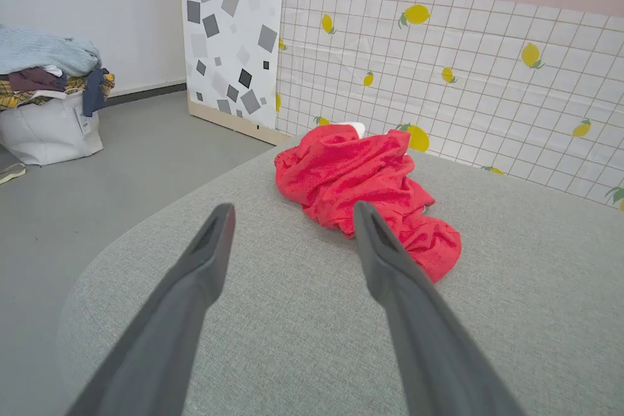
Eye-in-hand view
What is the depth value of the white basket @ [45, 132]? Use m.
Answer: About 1.042 m
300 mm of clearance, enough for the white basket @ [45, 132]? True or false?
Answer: True
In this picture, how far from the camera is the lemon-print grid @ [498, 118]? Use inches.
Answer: About 32.6 in
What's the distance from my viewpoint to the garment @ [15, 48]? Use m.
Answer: About 0.928 m
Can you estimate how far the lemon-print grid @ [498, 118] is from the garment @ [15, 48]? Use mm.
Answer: About 1467 mm
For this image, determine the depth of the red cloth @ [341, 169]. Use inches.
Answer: About 12.4 in
